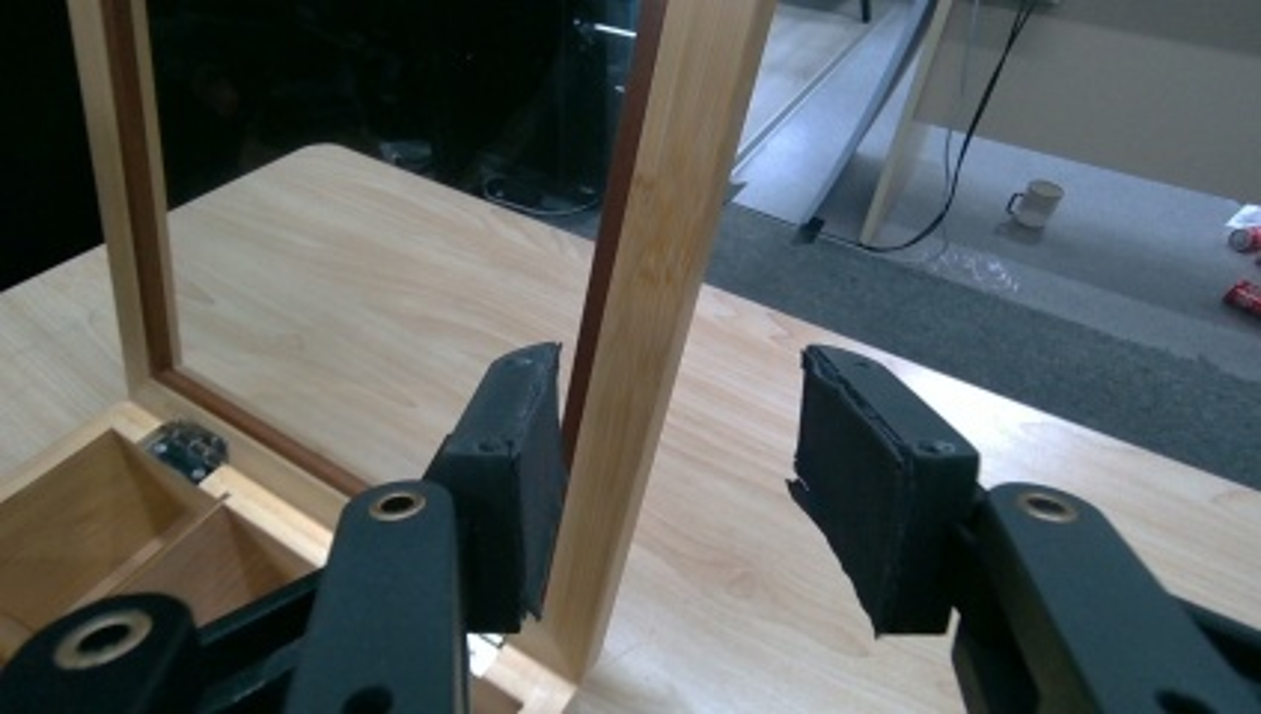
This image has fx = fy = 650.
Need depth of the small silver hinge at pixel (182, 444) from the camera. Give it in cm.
About 25.7 centimetres.

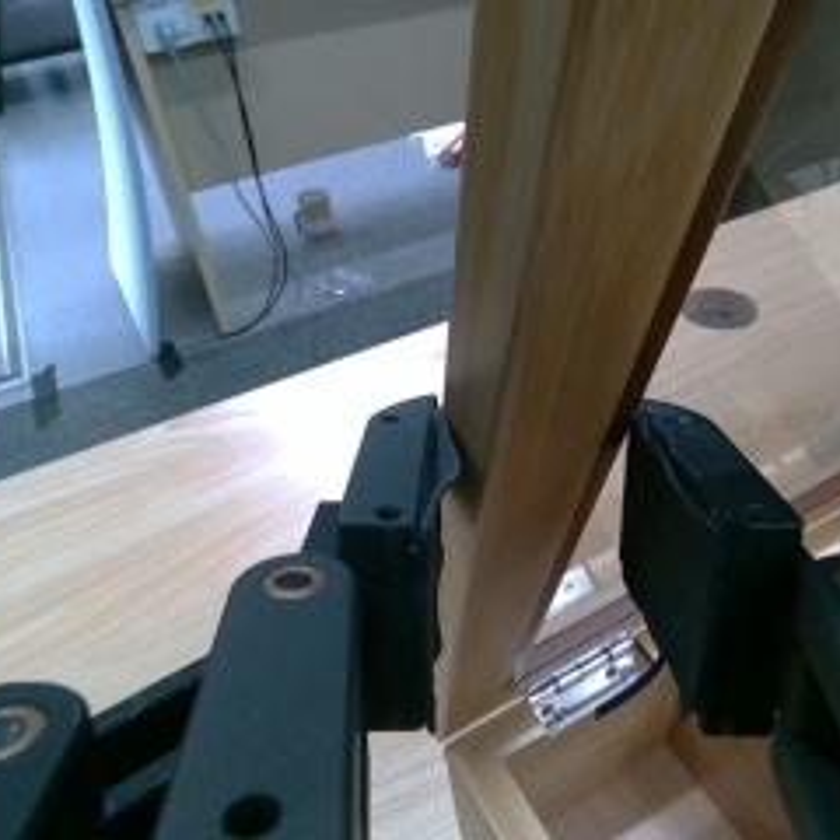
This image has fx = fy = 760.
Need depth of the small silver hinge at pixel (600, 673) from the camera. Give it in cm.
About 22.6 centimetres.

